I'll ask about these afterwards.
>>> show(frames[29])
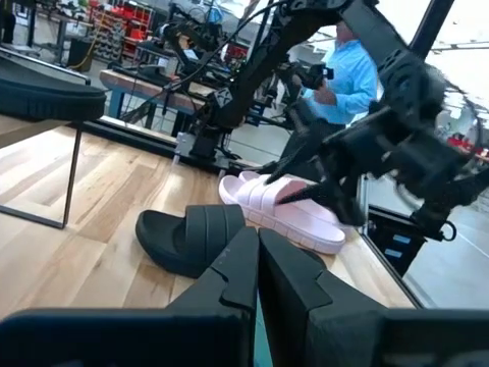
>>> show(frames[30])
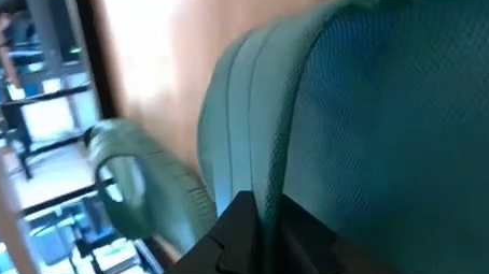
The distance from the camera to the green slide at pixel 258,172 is 4 inches.
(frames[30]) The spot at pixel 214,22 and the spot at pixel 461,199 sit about 7 inches from each other.
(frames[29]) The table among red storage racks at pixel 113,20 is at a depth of 139 inches.
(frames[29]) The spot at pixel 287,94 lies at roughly 27 inches from the camera.
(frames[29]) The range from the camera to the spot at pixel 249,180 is 27 inches.
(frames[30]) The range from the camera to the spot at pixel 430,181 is 5 inches.
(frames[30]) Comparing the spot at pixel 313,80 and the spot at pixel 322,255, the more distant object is the spot at pixel 313,80.
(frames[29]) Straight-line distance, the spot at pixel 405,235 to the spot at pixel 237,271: 36 inches.
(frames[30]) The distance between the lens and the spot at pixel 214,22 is 9 inches.
